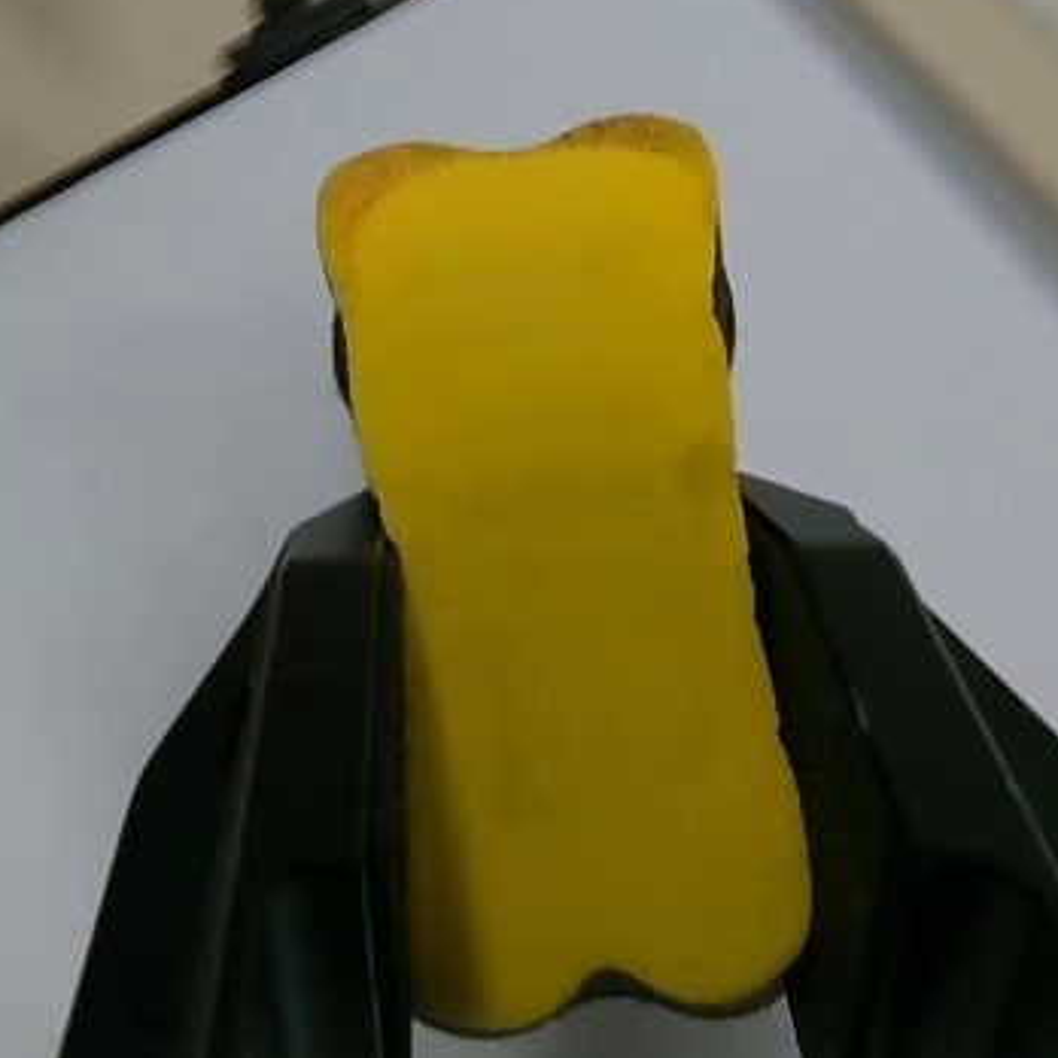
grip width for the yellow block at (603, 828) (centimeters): 2
